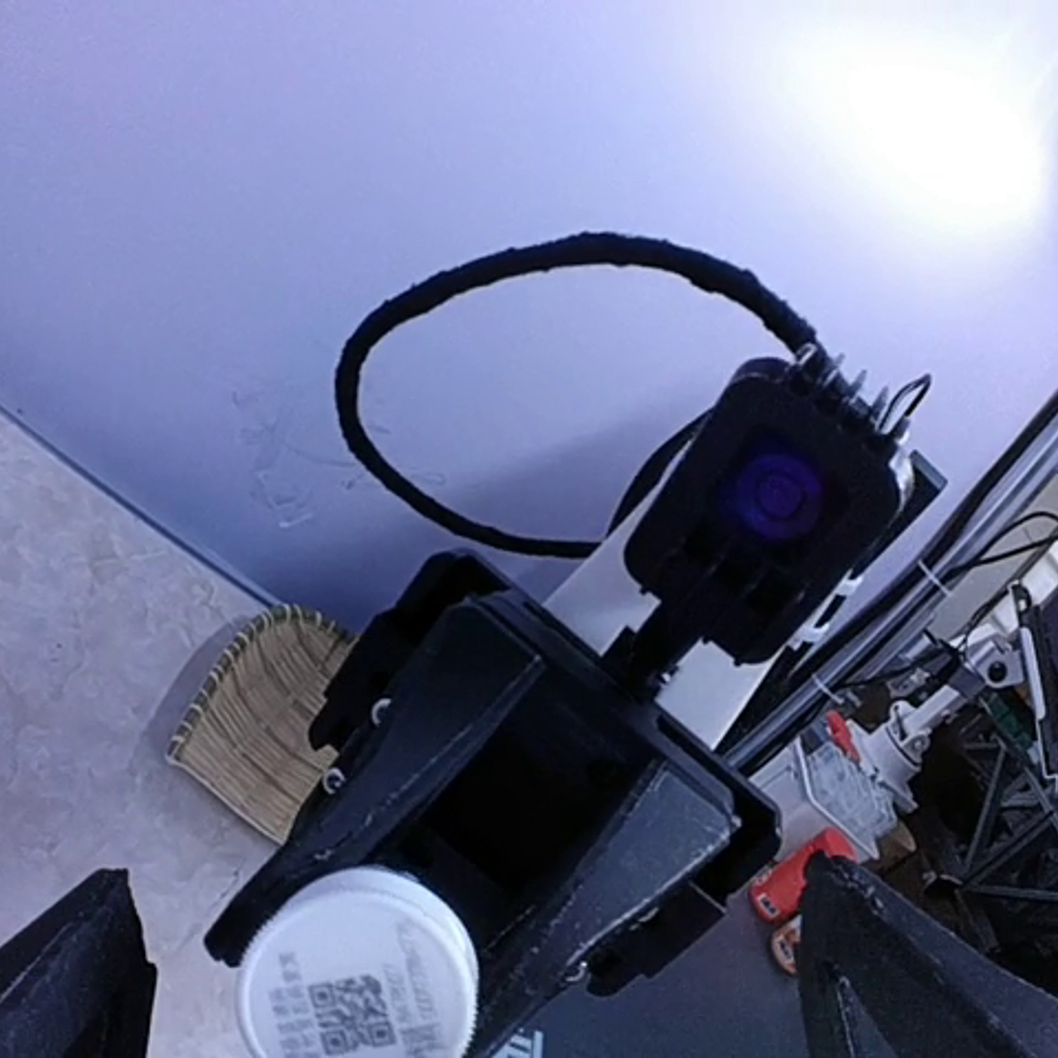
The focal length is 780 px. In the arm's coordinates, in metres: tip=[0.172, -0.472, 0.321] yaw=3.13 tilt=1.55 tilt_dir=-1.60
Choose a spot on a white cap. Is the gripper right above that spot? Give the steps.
White cap: at (362, 968)
Going straight down, the gripper lands: below the picture
Error right in the picture ≈ -0.019 m
Error up in the picture ≈ -0.018 m (as if seen from straight overhead; perspective puts the point's pixel above the landing spot)
Picture right, in the arm's axes = (cos(yaw), sin(yaw)) = (cos(3.13), sin(3.13)) = (-1.000, 0.012)
Picture up, in the arm's axes = (-sin(yaw), cos(yaw)) = (-0.012, -1.000)
Move = error right × picture right + error up × picture up = -0.019 × (-1.000, 0.012) + (-0.018) × (-0.012, -1.000) = (0.019, 0.018) m
Target = tip + move = (0.172, -0.472) + (0.019, 0.018) = (0.191, -0.454) m
Distance to move = √(0.019² + 0.018²) = 0.026 m
Lined up (within 0.02 m)? 0.026 ≥ 0.02, so no
